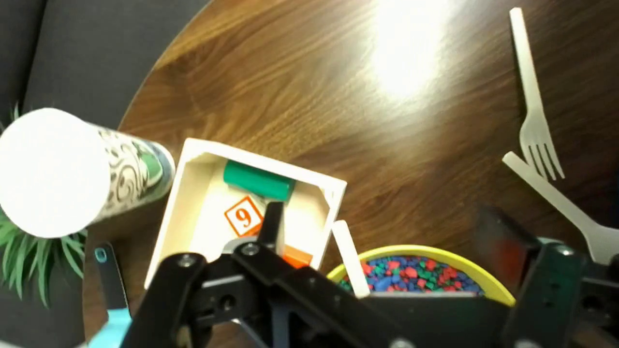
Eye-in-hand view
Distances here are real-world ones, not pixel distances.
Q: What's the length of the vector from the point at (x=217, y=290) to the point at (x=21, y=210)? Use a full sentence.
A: As the crow flies, the point at (x=217, y=290) to the point at (x=21, y=210) is 223 millimeters.
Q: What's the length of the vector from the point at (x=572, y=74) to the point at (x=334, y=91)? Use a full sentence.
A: As the crow flies, the point at (x=572, y=74) to the point at (x=334, y=91) is 200 millimeters.
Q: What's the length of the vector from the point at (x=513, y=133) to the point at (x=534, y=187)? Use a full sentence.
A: As the crow flies, the point at (x=513, y=133) to the point at (x=534, y=187) is 50 millimeters.
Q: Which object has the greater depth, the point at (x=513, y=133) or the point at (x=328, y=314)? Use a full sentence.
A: Checking the point at (x=513, y=133) against the point at (x=328, y=314), the farther from the camera turns out to be the point at (x=513, y=133).
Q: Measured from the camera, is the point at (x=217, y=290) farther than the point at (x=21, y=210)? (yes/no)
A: No
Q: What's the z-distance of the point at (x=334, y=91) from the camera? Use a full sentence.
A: From the lens, the point at (x=334, y=91) is about 328 millimeters away.
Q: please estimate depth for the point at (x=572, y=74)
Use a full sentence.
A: The point at (x=572, y=74) has a depth from the camera of 298 millimeters.
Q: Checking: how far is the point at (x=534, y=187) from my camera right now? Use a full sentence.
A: From the lens, the point at (x=534, y=187) is about 289 millimeters away.
